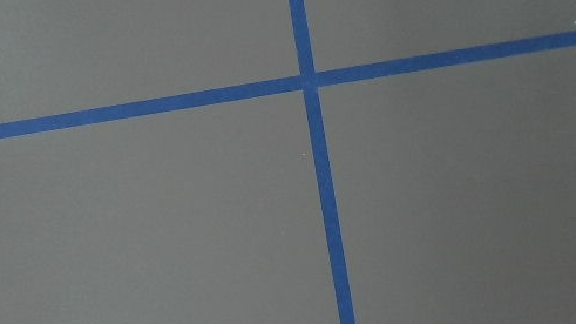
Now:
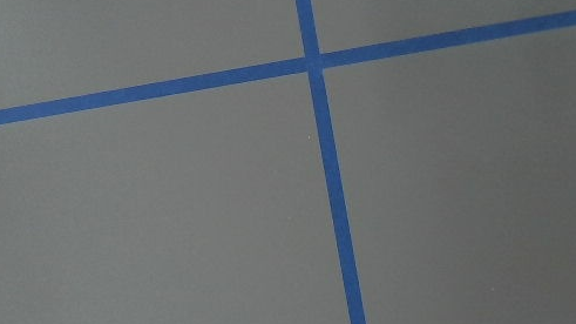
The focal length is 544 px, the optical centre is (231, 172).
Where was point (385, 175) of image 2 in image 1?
[378, 192]
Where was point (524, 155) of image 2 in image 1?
[515, 174]
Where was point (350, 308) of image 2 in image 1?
[342, 322]
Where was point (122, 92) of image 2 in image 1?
[120, 108]
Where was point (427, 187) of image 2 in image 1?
[419, 204]
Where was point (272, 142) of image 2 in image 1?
[267, 159]
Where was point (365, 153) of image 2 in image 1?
[358, 170]
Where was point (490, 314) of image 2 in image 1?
out of view
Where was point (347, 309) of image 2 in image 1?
[340, 323]
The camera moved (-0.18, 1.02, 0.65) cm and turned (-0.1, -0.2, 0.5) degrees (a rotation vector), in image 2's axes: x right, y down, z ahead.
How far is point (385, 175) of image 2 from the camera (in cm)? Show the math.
Match in image 1: (378, 192)
Lens distortion: small
Corrected for the turn = (378, 192) rotated by (0.1, 0.2, -0.5) degrees = (380, 190)
Parallax in y = 190 - 175 = 15 px
Pixels from centre = 190 - 172 = 18 px
Depth = (focal length * move down - pixels from centre * move ahead) / parallax = (544 * 1.02 - 18 * 0.65) / 15 = (554.88 - 11.7) / 15 = 543.18 / 15 = 36.2 cm
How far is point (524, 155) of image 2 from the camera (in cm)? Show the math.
Match in image 1: (515, 174)
Lens distortion: small
Corrected for the turn = (515, 174) rotated by (0.1, 0.2, -0.5) degrees = (517, 171)
Parallax in y = 171 - 155 = 16 px
Pixels from centre = 171 - 172 = -1 px
Depth = (focal length * move down - pixels from centre * move ahead) / parallax = (544 * 1.02 - (-1) * 0.65) / 16 = (554.88 - (-0.65)) / 16 = 555.53 / 16 = 34.7 cm
